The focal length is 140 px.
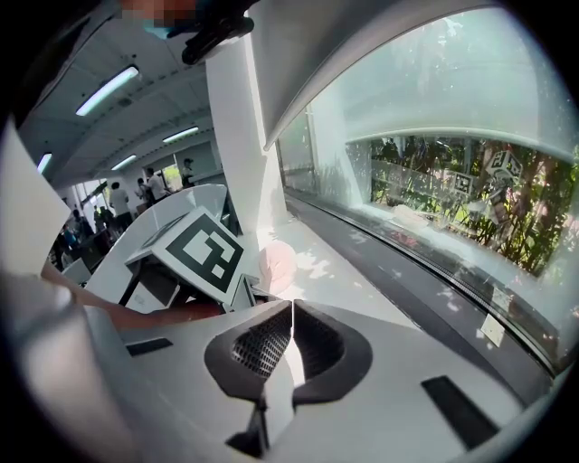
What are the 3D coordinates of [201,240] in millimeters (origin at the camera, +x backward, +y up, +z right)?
(-101, -7, -73)

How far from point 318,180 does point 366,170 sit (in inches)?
11.93

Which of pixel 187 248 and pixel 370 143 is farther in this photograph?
pixel 370 143

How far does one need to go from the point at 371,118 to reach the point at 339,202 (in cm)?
40.5

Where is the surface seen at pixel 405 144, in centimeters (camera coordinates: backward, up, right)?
(-30.4, 27.2, 35.6)

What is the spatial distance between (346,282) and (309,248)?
16.2 cm

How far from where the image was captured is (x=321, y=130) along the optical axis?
608 millimetres

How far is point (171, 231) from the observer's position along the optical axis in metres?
0.08

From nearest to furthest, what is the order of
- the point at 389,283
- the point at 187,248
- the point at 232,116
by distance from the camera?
1. the point at 187,248
2. the point at 389,283
3. the point at 232,116

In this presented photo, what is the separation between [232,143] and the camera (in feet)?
1.41

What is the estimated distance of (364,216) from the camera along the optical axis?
42.3cm

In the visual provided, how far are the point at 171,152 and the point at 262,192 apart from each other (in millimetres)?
5727

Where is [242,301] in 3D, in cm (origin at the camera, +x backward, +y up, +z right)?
(-11.0, -6.1, -4.2)

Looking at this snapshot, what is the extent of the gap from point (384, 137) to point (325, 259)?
0.45 m

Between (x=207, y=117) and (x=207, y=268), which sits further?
(x=207, y=117)

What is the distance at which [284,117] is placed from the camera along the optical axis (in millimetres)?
191

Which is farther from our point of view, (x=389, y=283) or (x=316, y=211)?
(x=316, y=211)

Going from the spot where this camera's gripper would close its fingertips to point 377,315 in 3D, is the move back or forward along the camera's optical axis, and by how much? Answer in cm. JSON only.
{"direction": "forward", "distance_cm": 8.0}

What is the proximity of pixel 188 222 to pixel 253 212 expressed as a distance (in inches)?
18.49

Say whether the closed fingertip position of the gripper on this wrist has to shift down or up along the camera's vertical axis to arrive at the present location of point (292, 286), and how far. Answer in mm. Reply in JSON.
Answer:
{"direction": "down", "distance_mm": 64}

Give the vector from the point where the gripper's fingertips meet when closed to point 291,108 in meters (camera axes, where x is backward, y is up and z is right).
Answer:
(-0.051, 0.232, 0.009)

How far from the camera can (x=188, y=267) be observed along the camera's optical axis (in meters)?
0.08

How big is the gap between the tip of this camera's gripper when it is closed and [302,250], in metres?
0.29

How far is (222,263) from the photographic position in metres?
0.11

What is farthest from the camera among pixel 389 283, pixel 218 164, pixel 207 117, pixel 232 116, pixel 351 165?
pixel 218 164

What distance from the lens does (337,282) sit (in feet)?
0.88

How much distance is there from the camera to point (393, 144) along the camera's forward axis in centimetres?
34.1
